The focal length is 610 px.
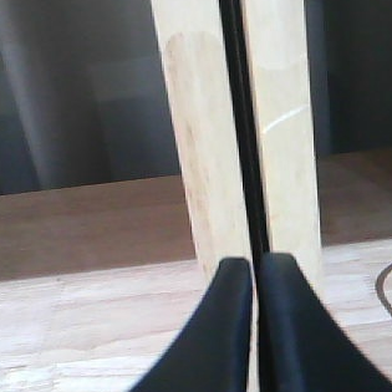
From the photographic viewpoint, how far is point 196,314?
97 mm

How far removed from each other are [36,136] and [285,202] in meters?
0.457

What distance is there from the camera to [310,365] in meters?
0.075

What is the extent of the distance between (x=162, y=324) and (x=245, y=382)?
0.955 feet

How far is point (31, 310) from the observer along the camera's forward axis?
40.2 cm

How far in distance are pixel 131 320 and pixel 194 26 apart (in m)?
0.246

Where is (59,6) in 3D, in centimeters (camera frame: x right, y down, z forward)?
(-12.1, -16.8, 55.2)

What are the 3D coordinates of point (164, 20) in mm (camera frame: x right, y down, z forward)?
(-8, -46, 160)

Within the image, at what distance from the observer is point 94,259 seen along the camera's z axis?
17.27 inches

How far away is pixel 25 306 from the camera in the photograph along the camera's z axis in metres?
0.406

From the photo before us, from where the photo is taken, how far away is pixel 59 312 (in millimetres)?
395

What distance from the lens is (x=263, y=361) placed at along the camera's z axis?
0.309 feet

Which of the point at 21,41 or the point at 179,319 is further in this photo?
the point at 21,41

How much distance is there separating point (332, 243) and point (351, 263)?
26mm

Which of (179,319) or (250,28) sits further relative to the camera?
(179,319)

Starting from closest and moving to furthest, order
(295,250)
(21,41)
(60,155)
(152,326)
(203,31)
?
(203,31) < (295,250) < (152,326) < (21,41) < (60,155)

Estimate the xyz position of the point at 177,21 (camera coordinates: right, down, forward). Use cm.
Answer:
(-0.5, -4.6, 16.1)

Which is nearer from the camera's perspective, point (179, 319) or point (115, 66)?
point (179, 319)

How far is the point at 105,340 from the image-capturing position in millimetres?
365

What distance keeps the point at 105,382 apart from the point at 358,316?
0.139 metres

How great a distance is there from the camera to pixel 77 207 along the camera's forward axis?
509 millimetres

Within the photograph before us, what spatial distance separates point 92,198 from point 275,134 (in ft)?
1.179

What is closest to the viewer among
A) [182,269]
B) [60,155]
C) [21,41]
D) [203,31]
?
[203,31]
